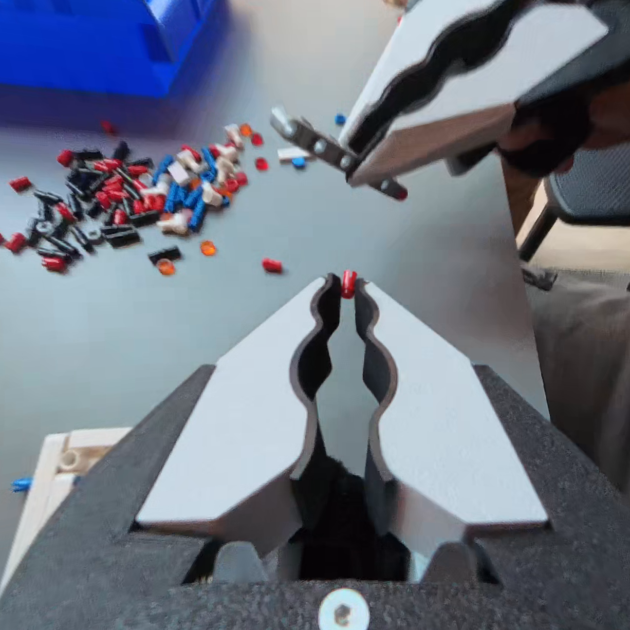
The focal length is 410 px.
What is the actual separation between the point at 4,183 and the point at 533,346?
1.045ft

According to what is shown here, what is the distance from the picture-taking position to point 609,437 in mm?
307

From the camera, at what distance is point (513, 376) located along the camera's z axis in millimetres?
190

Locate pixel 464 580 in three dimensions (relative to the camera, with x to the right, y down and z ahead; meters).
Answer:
(0.021, 0.036, 0.053)

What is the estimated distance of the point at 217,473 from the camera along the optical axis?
7.2cm

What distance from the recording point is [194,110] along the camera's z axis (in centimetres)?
30.6

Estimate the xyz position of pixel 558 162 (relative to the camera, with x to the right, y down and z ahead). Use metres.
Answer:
(0.108, -0.067, 0.176)

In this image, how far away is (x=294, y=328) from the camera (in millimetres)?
110

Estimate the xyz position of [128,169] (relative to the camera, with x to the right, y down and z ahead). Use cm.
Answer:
(-11.2, -8.8, 26.8)

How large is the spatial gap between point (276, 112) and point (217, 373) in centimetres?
8.7

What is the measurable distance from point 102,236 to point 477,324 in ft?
0.684

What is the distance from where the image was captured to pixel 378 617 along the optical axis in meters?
0.048

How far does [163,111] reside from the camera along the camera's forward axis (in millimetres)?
306

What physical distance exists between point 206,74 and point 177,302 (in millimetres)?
206

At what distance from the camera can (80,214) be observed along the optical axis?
253 mm

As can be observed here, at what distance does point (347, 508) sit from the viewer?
0.160 m

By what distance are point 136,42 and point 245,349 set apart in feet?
0.878
